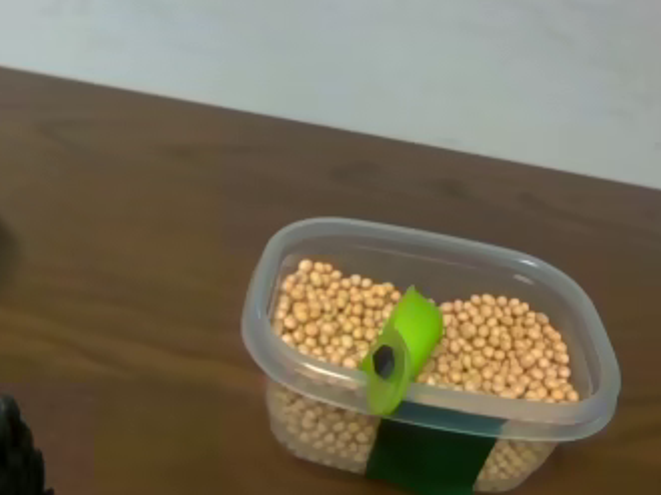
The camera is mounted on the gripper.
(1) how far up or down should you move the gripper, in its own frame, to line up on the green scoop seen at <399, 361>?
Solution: 0.055 meters down
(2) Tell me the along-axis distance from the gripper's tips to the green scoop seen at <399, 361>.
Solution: 0.101 meters
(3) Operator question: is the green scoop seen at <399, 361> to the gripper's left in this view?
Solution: Nope
